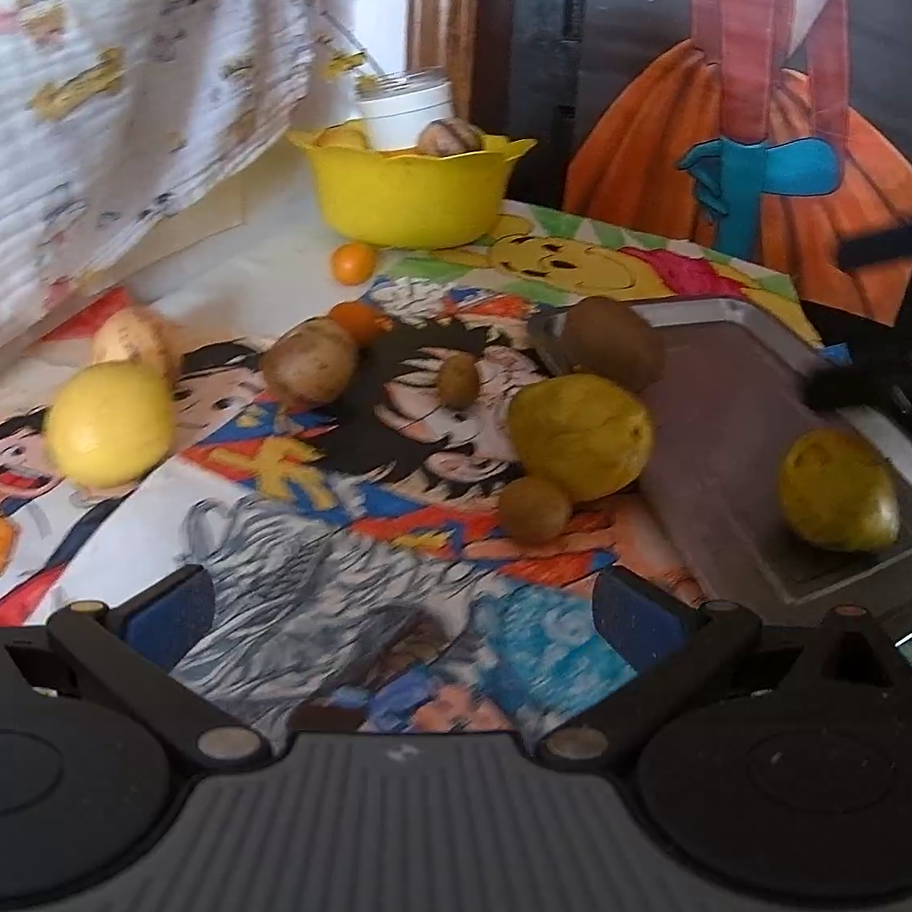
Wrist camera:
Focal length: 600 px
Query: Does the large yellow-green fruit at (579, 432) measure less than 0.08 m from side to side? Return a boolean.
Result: True
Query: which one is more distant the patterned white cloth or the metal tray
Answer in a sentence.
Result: My answer is the metal tray.
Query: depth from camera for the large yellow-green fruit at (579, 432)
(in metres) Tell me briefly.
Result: Looks like 0.228 m.
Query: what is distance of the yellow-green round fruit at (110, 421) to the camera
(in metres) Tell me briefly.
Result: 0.225 m, roughly.
